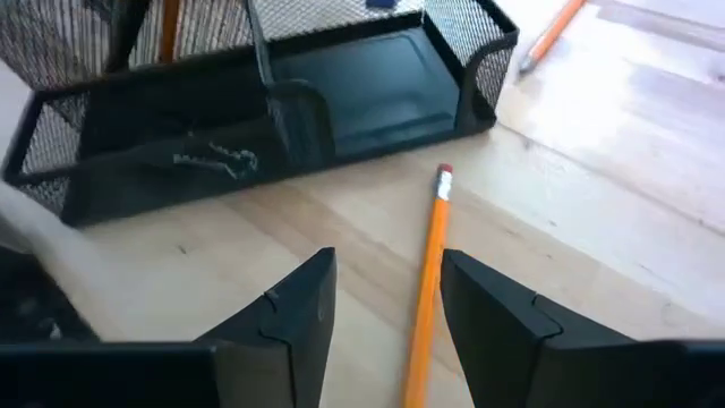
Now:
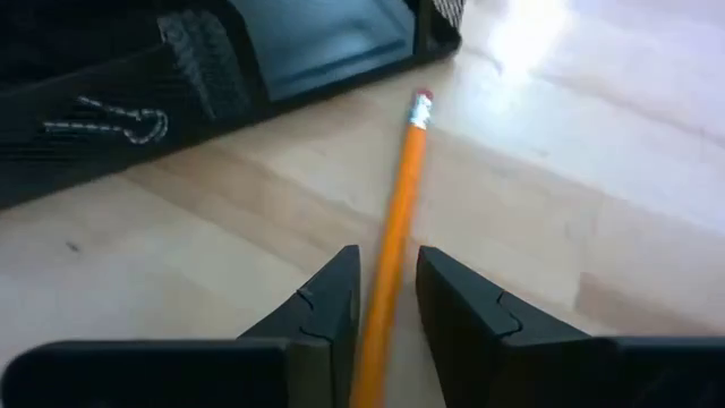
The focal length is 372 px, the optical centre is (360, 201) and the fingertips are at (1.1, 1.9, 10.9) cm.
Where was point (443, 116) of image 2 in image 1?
[476, 181]
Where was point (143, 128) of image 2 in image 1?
[239, 166]
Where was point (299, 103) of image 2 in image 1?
[357, 159]
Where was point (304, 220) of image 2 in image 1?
[351, 253]
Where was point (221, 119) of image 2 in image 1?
[298, 166]
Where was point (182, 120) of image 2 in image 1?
[269, 163]
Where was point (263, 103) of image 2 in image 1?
[330, 157]
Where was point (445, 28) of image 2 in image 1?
[483, 108]
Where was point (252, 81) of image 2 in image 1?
[324, 140]
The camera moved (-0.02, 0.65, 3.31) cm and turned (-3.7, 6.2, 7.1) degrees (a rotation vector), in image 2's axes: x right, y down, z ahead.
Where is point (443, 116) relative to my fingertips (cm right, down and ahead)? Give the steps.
Match in image 1: (476, 181)
Lens distortion: small
Without the rotation = (476, 181) rotated by (3.7, -6.2, -7.1) degrees = (429, 146)
Parallax in y = 146 - 116 = 30 px
Pixels from centre = 146 - 201 = -55 px
Depth = (focal length * move down - pixels from centre * move ahead) / parallax = (372 * 0.65 - (-55) * 3.31) / 30 = (241.8 - (-182.05)) / 30 = 423.85 / 30 = 14.1 cm
Right of the camera = (x - centre x) * depth / focal length = (443 - 360) * 14.1 / 372 = 3.1 cm
Down from the camera = (y - centre y) * depth / focal length = (116 - 201) * 14.1 / 372 = -3.2 cm
From the fingertips = (right, down, depth) - fingertips = (3.1, -3.2, 14.1) - (1.1, 1.9, 10.9) = (2.0, -5.1, 3.2) cm
Between the fingers? no
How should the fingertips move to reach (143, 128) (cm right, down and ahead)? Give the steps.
Match in image 1: (239, 166)
Lens distortion: small
Without the rotation = (239, 166) rotated by (3.7, -6.2, -7.1) degrees = (187, 158)
Parallax in x = 187 - 143 = 44 px
Pixels from centre = 187 - 360 = -173 px
Depth = (focal length * move right - pixels from centre * move ahead) / parallax = (372 * (-0.02) - (-173) * 3.31) / 44 = (-7.44 - (-572.63)) / 44 = 565.19 / 44 = 12.8 cm
Right of the camera = (x - centre x) * depth / focal length = (143 - 360) * 12.8 / 372 = -7.5 cm
Down from the camera = (y - centre y) * depth / focal length = (128 - 201) * 12.8 / 372 = -2.5 cm
From the fingertips = (right, down, depth) - fingertips = (-7.5, -2.5, 12.8) - (1.1, 1.9, 10.9) = (-8.6, -4.4, 1.9) cm
Between the fingers? no
